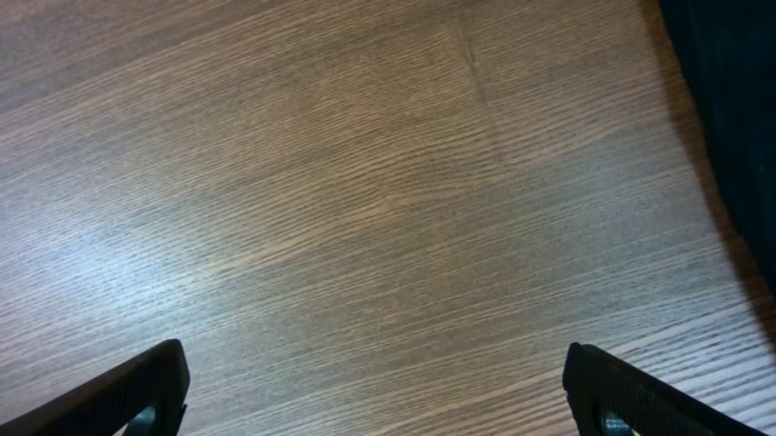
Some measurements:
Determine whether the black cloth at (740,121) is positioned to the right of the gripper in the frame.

Yep

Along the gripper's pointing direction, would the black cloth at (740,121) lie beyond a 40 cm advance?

Nope

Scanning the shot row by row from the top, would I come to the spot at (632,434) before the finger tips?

Nope

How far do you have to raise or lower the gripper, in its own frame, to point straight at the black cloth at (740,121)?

Up by 2.8 cm

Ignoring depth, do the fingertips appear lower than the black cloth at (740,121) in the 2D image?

Yep

